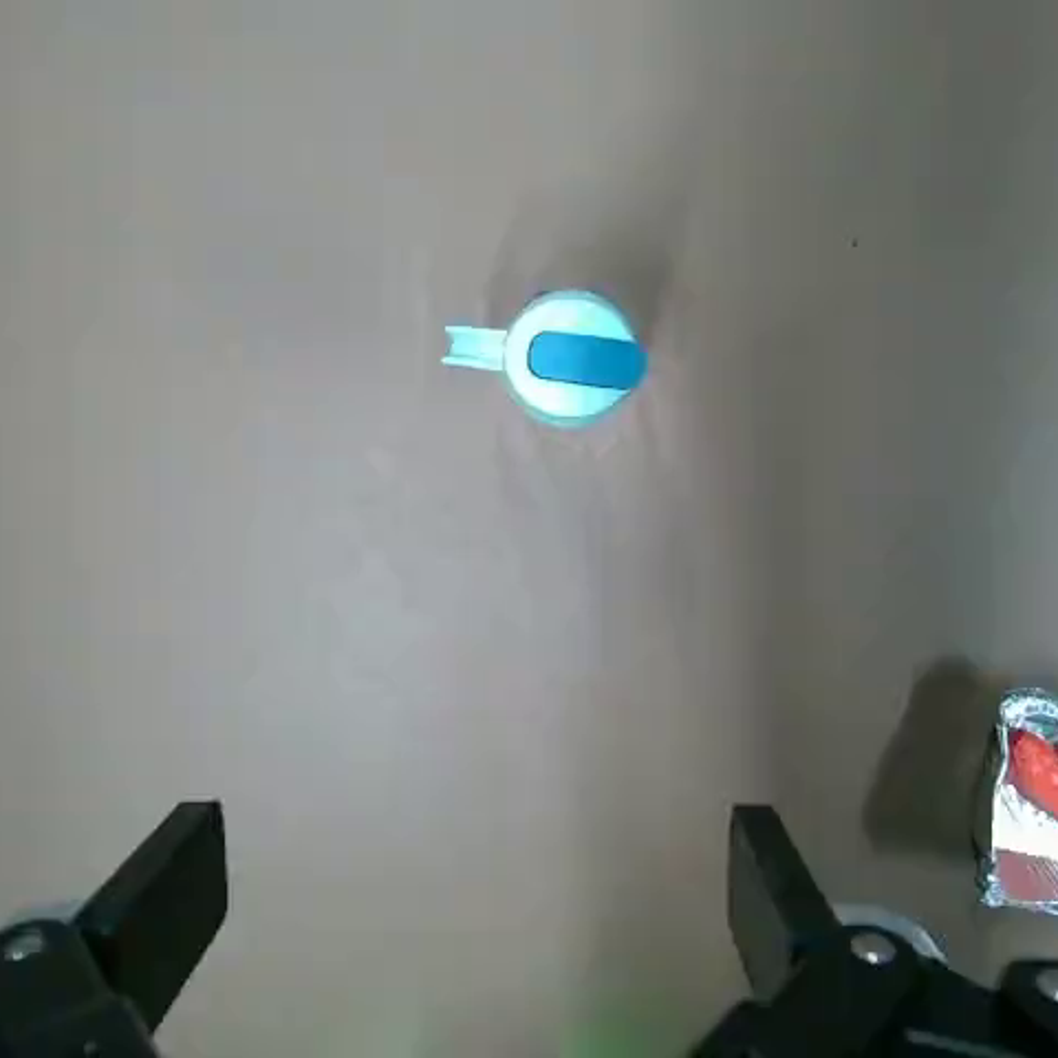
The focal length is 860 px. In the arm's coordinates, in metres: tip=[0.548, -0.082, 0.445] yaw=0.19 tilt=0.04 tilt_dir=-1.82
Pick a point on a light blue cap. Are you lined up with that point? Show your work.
Light blue cap: pixel (571, 358)
Where the gripper would land: (539, 506)
Error right in the picture ≈ 0.019 m
Error up in the picture ≈ 0.093 m
Picture right, in the arm's axes = (cos(yaw), sin(yaw)) = (cos(0.19), sin(0.19)) = (0.982, 0.189)
Picture up, in the arm's axes = (-sin(yaw), cos(yaw)) = (-0.189, 0.982)
Move = error right × picture right + error up × picture up = 0.019 × (0.982, 0.189) + 0.093 × (-0.189, 0.982) = (0.001, 0.095) m
New position = tip + move = (0.548, -0.082) + (0.001, 0.095) = (0.549, 0.013) m
Distance to move = √(0.001² + 0.095²) = 0.095 m
Lined up (within 0.02 m)? 0.095 ≥ 0.02, so no
